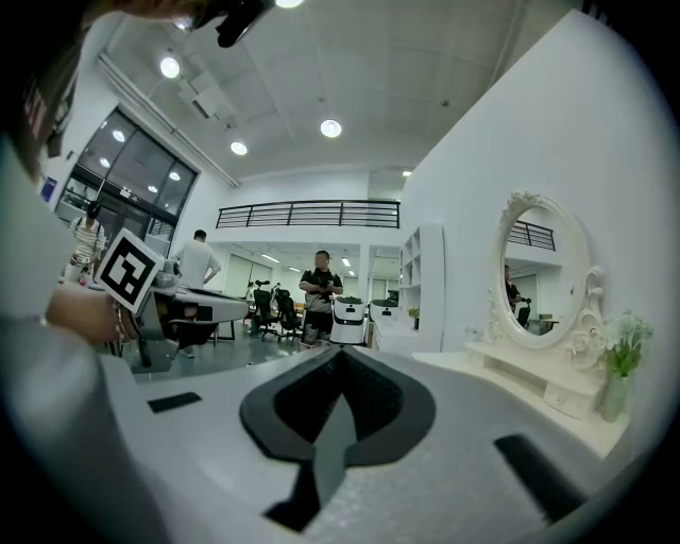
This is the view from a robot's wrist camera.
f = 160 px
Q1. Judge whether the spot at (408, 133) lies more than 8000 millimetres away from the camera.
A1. no

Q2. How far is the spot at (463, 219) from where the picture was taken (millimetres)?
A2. 1101

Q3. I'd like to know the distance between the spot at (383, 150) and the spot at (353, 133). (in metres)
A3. 1.026

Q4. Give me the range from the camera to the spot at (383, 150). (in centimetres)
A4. 413.9

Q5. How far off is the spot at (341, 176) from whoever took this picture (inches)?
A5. 183.8

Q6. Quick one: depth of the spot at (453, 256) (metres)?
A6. 1.292

